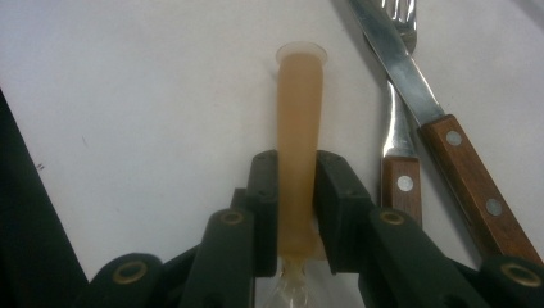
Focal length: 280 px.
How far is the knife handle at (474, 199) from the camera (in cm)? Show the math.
Physical size ≈ 1.4 cm
Edges: (461, 207), (496, 186)
Size in pixels = sqrt((496 - 461)^2 + (207 - 186)^2) = 41 px
Distance from the camera = focal length * physical size / size in pixels = 280 * 1.4 / 41 = 9.6 cm
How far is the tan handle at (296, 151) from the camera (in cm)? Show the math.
Physical size ≈ 1.2 cm
Edges: (279, 151), (316, 152)
Size in pixels = sqrt((316 - 279)^2 + (152 - 151)^2) = 37 px
Distance from the camera = focal length * physical size / size in pixels = 280 * 1.2 / 37 = 9.1 cm
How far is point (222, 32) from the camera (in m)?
0.130
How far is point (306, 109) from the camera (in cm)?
8.9
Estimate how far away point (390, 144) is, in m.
0.110
